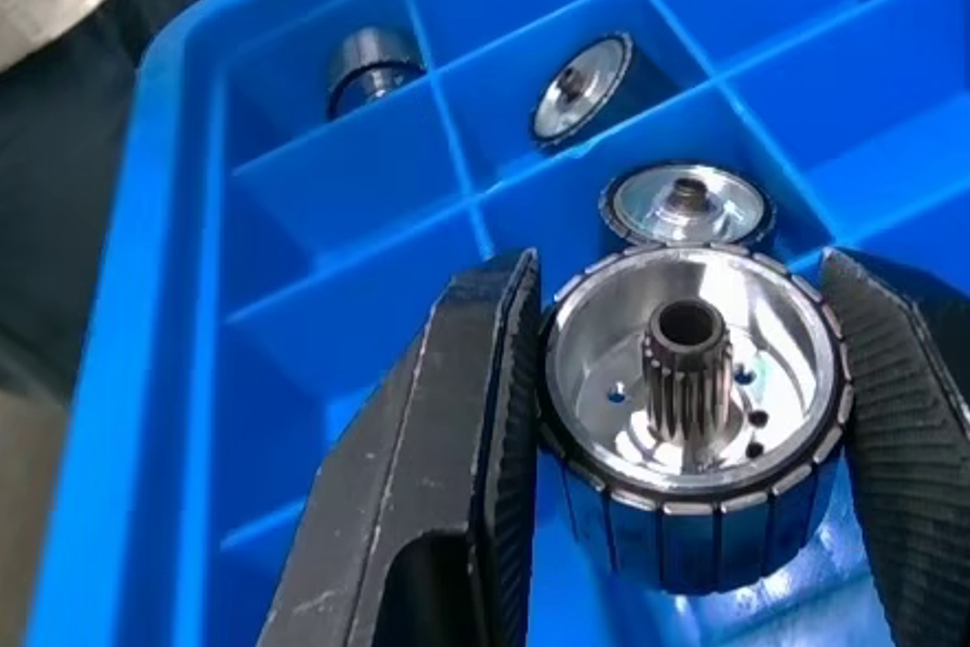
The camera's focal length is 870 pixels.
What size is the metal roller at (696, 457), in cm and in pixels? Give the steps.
True size ~ 3.6 cm
Edges: (696, 247), (696, 593)
Apparent size = 593 - 247 = 346 px
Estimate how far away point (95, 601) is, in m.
0.111
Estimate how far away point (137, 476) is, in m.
0.125
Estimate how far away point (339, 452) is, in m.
0.067
